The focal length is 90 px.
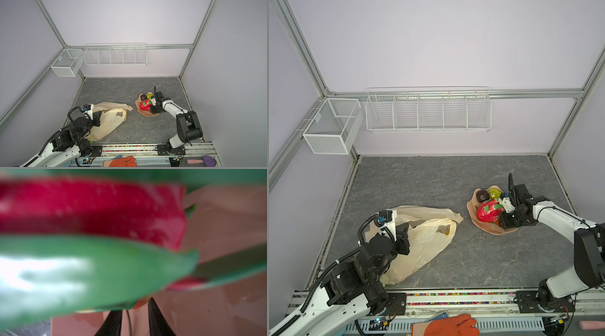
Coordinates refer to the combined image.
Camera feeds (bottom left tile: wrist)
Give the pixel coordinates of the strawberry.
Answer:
(141,302)

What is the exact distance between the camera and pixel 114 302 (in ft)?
0.185

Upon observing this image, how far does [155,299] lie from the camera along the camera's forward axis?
0.120 meters

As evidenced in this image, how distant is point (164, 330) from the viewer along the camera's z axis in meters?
0.058

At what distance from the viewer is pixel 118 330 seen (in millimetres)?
73

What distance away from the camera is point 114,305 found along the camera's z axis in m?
0.060
